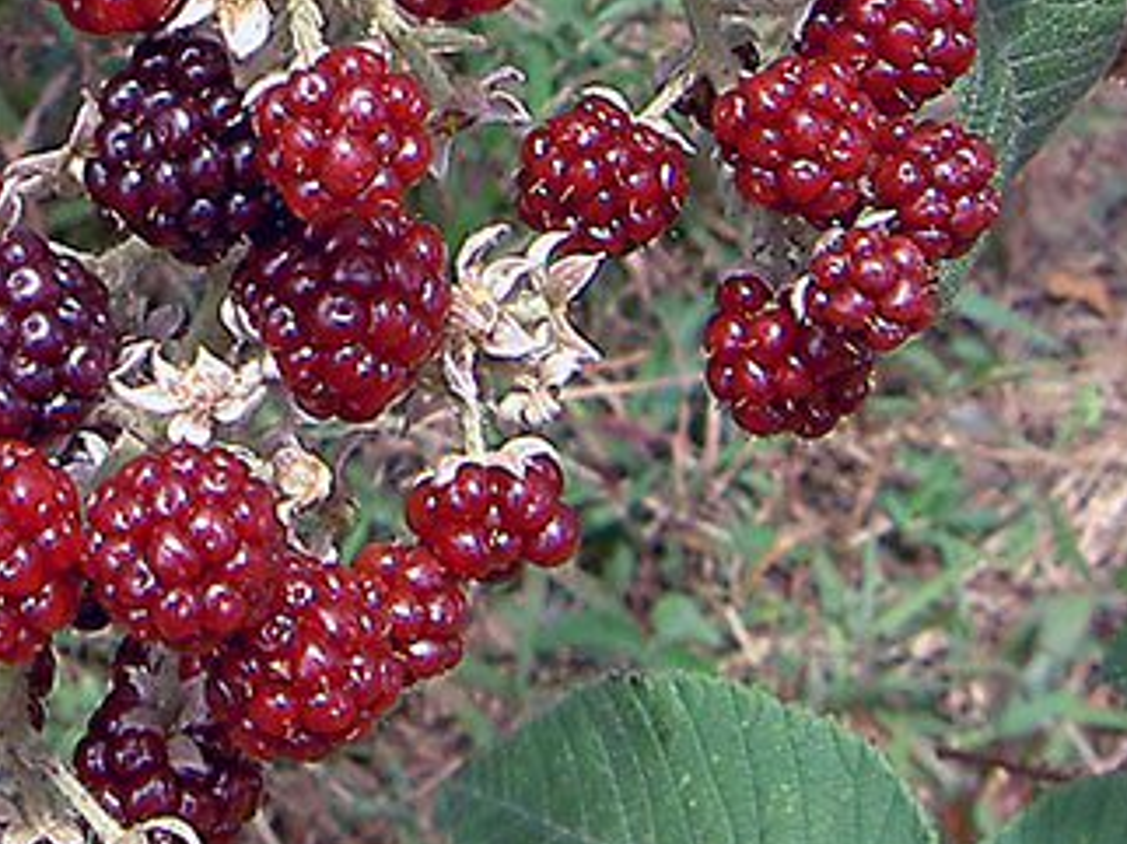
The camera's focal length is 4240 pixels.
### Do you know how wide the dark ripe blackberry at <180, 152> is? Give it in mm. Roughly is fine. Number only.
17

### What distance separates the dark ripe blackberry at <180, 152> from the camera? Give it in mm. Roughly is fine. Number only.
310

